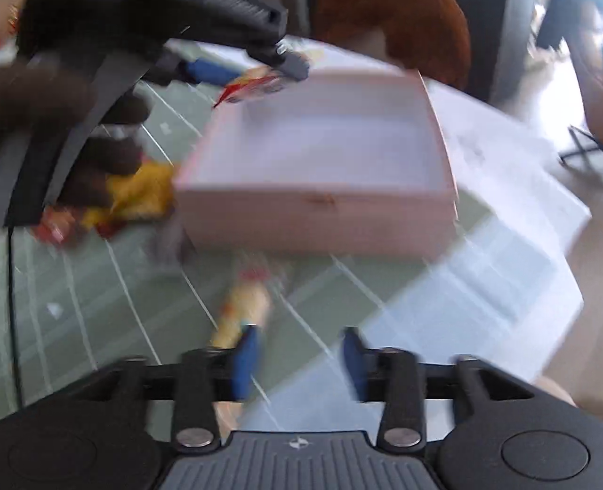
The yellow snack packet at (245, 310) is how far from the camera (cm)? Digits only. 23.2
Checking: how far is the spot at pixel (339, 174) from my camera right now (cm)? Digits only. 31.6
Given the spot at pixel (331, 23) and the spot at pixel (209, 71), return the one farther from the camera. spot at pixel (331, 23)
Which one is more distant from the lens: the spot at pixel (169, 215) or the spot at pixel (439, 453)? spot at pixel (169, 215)
What's the distance to the spot at pixel (196, 129) from the camera position (cm)? Digits only. 40.5
How far would I have to move to get from the yellow snack packet at (245, 310) to the spot at pixel (339, 174) in a straight line (cm)? Digits only. 15.5
What's the depth of the spot at pixel (24, 354) in this frame (cm)? Digits only. 22.4
How far would I have to move to get from the spot at pixel (331, 23) to the spot at pixel (196, 129) in a straight line (cm)? Digits only. 84.1
